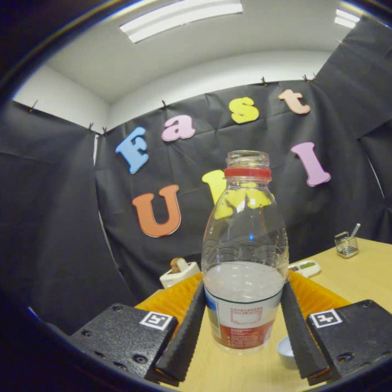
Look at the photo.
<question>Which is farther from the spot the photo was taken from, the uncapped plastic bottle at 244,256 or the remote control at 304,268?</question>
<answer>The remote control</answer>
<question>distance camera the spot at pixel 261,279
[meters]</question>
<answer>About 0.089 m</answer>
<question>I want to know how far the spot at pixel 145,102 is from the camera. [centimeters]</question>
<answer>About 135.1 cm</answer>
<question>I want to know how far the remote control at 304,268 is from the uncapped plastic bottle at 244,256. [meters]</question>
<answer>About 0.621 m</answer>
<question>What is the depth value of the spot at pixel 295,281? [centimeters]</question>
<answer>About 10.1 cm</answer>
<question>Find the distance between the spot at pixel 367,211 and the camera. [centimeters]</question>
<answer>About 66.7 cm</answer>
